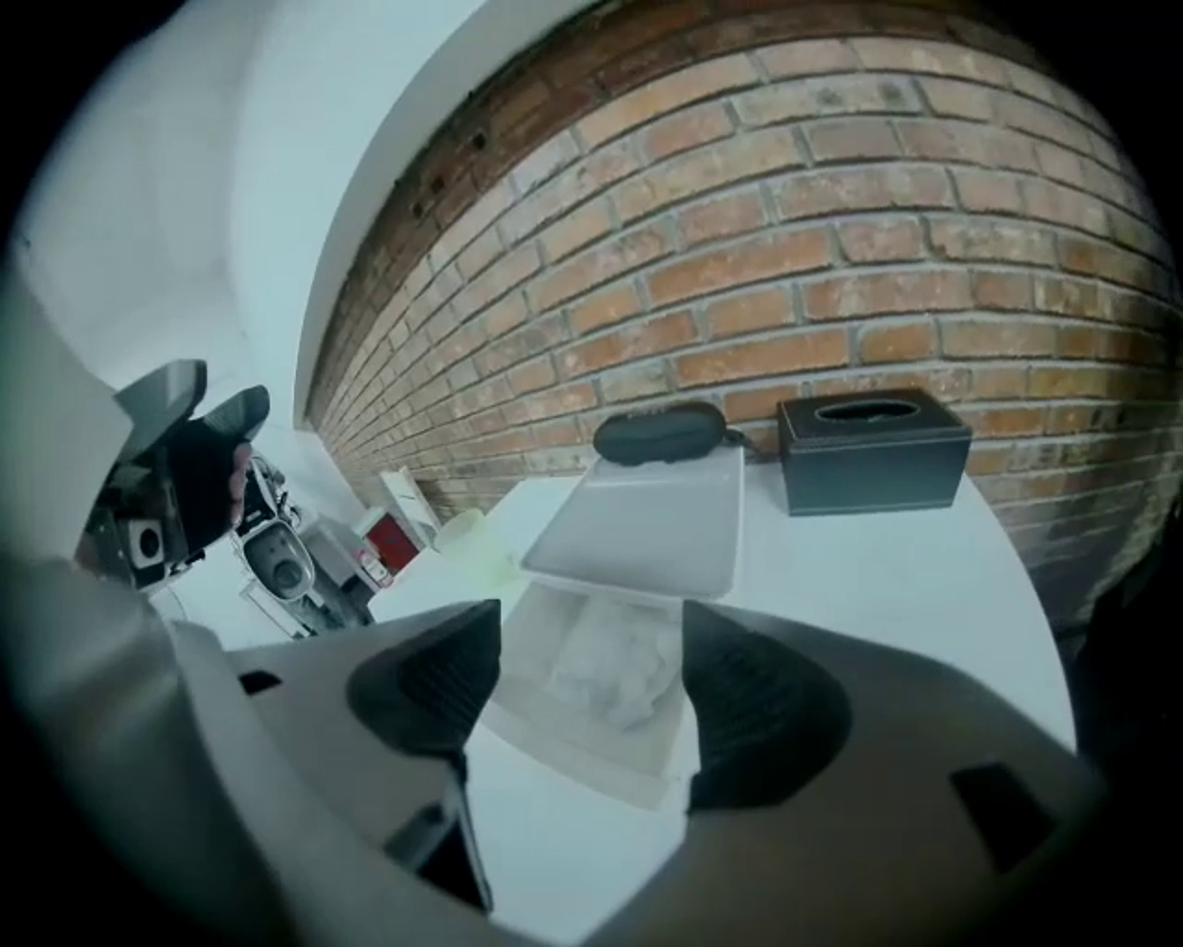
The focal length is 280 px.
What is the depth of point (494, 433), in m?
0.627
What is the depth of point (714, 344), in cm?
32.7
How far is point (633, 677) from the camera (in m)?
0.181
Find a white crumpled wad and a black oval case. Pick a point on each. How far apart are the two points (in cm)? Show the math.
White crumpled wad: pixel (614, 670), depth ≈ 19.1 cm
Black oval case: pixel (660, 430), depth ≈ 29.7 cm
Difference across the image ≈ 20.9 cm
Depth difference = 29.7 − 19.1 = 10.6 cm
Distance = √(difference across the image² + depth difference²) = √(20.9² + 10.6²) = 23.4 cm
